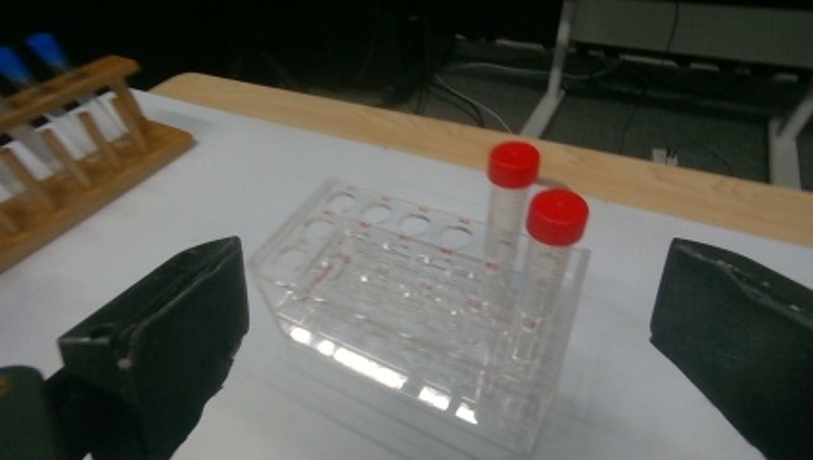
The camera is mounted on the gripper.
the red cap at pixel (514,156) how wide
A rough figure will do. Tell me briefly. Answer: roughly 2cm
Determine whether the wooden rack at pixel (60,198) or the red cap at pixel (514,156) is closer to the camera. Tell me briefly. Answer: Pretty sure it's the red cap.
